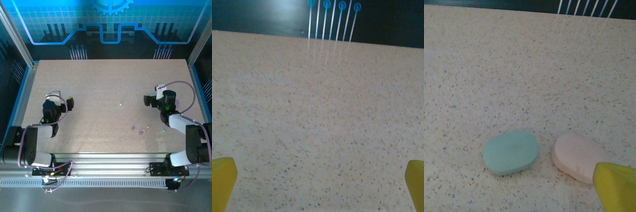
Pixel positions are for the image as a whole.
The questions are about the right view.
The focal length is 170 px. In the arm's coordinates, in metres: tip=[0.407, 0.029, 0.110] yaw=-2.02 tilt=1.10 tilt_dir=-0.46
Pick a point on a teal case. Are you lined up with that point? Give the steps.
Teal case: pixel (511, 152)
Going straight down, the gripper lands at: (505, 201)
Error right in the picture ≈ 0.006 m
Error up in the picture ≈ 0.043 m
Picture right, in the arm's axes = (cos(yaw), sin(yaw)) = (cos(-2.02), sin(-2.02)) = (-0.434, -0.901)
Picture up, in the arm's axes = (-sin(yaw), cos(yaw)) = (0.901, -0.434)
Move = error right * picture right + error up * picture up = 0.006 * (-0.434, -0.901) + 0.043 * (0.901, -0.434) = (0.036, -0.024) m
New position = tip + move = (0.407, 0.029) + (0.036, -0.024) = (0.443, 0.005) m
Length of the move = sqrt(0.036^2 + (-0.024)^2) = 0.043 m
Lined up (within 0.02 m)? 0.043 >= 0.02, so no
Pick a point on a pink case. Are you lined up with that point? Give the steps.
Pink case: pixel (578, 157)
Going straight down, the gripper lands at: (505, 201)
Error right in the picture ≈ 0.074 m
Error up in the picture ≈ 0.037 m
Picture right, in the arm's axes = (cos(yaw), sin(yaw)) = (cos(-2.02), sin(-2.02)) = (-0.434, -0.901)
Picture up, in the arm's axes = (-sin(yaw), cos(yaw)) = (0.901, -0.434)
Move = error right * picture right + error up * picture up = 0.074 * (-0.434, -0.901) + 0.037 * (0.901, -0.434) = (0.001, -0.083) m
New position = tip + move = (0.407, 0.029) + (0.001, -0.083) = (0.408, -0.054) m
Length of the move = sqrt(0.001^2 + (-0.083)^2) = 0.083 m
Lined up (within 0.02 m)? 0.083 >= 0.02, so no
